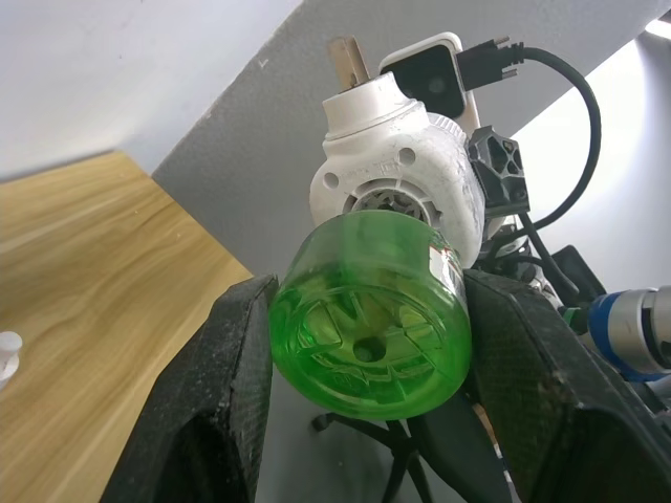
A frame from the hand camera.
- distance from camera to pixel (336,400)? A rough figure will do. Answer in a sentence.
- Pixel (336,400) sits about 4 in away.
- distance from camera to pixel (589,308)? A rough figure will do. Answer in a sentence.
- Pixel (589,308) sits about 13 in away.
- distance from camera to pixel (377,110)? A rough figure will do. Answer in a sentence.
- Pixel (377,110) sits about 6 in away.
- distance from camera to pixel (29,340)? A rough figure will do. Answer in a sentence.
- Pixel (29,340) sits about 11 in away.
- distance from camera to pixel (428,233)? A rough figure will do. Answer in a sentence.
- Pixel (428,233) sits about 4 in away.
